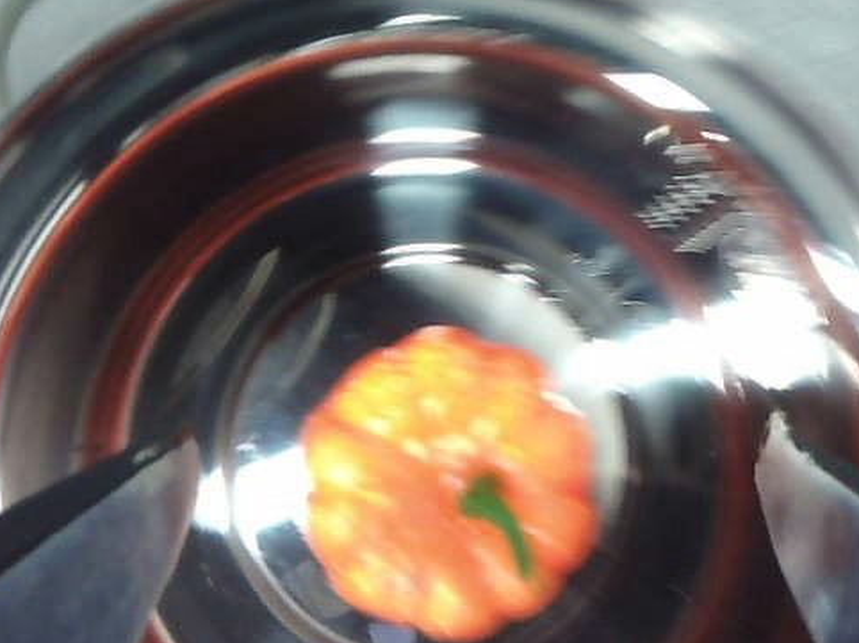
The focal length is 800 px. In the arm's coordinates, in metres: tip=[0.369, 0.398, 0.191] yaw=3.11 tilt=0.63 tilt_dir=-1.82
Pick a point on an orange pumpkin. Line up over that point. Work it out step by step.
Orange pumpkin: at (453, 480)
Where the gripper would land: (438, 456)
Error right in the picture ≈ 0.003 m
Error up in the picture ≈ -0.005 m
Picture right, in the arm's axes = (cos(yaw), sin(yaw)) = (cos(3.11), sin(3.11)) = (-1.000, 0.032)
Picture up, in the arm's axes = (-sin(yaw), cos(yaw)) = (-0.032, -1.000)
Move = error right × picture right + error up × picture up = 0.003 × (-1.000, 0.032) + (-0.005) × (-0.032, -1.000) = (-0.003, 0.005) m
New position = tip + move = (0.369, 0.398) + (-0.003, 0.005) = (0.366, 0.403) m
Length of the move = √((-0.003)² + 0.005²) = 0.006 m
Already lined up (within 0.02 m)? 0.006 < 0.02, so yes
